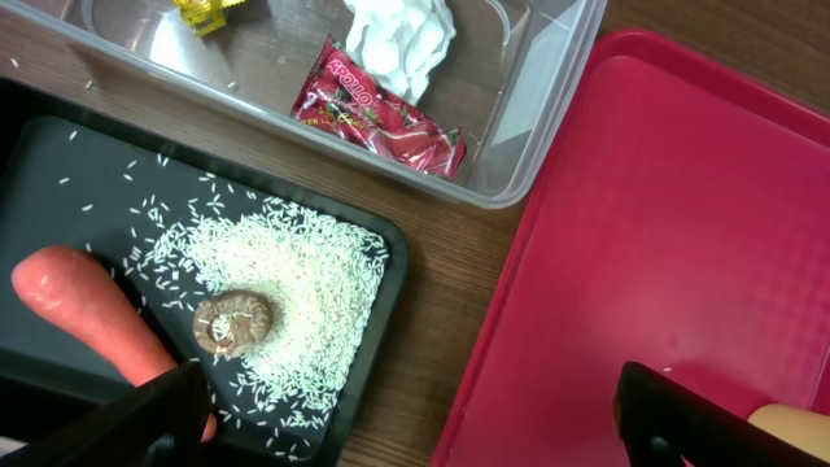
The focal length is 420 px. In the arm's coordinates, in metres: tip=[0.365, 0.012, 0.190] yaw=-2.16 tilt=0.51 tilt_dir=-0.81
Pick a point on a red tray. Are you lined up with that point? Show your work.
Red tray: at (667, 270)
Where the gripper would land: (378, 294)
Gap right in the image ≈ 0.220 m
Gap up in the image ≈ 0.017 m
Image right, in the arm's axes = (cos(yaw), sin(yaw)) = (cos(-2.16), sin(-2.16)) = (-0.556, -0.831)
Image up, in the arm's axes = (-sin(yaw), cos(yaw)) = (0.831, -0.556)
Move = gap right × image right + gap up × image up = 0.220 × (-0.556, -0.831) + 0.017 × (0.831, -0.556) = (-0.108, -0.192) m
Target = tip + move = (0.365, 0.012) + (-0.108, -0.192) = (0.257, -0.180) m
Distance to move = √((-0.108)² + (-0.192)²) = 0.220 m
Lined up (within 0.02 m)? 0.220 ≥ 0.02, so no
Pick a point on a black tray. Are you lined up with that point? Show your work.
Black tray: at (59, 380)
Where the gripper would land: (378, 294)
Gap right in the image ≈ -0.201 m
Gap up in the image ≈ -0.056 m
Image right, in the arm's axes = (cos(yaw), sin(yaw)) = (cos(-2.16), sin(-2.16)) = (-0.556, -0.831)
Image up, in the arm's axes = (-sin(yaw), cos(yaw)) = (0.831, -0.556)
Move = gap right × image right + gap up × image up = -0.201 × (-0.556, -0.831) + (-0.056) × (0.831, -0.556) = (0.065, 0.198) m
Target = tip + move = (0.365, 0.012) + (0.065, 0.198) = (0.430, 0.210) m
Distance to move = √(0.065² + 0.198²) = 0.208 m
Lined up (within 0.02 m)? 0.208 ≥ 0.02, so no
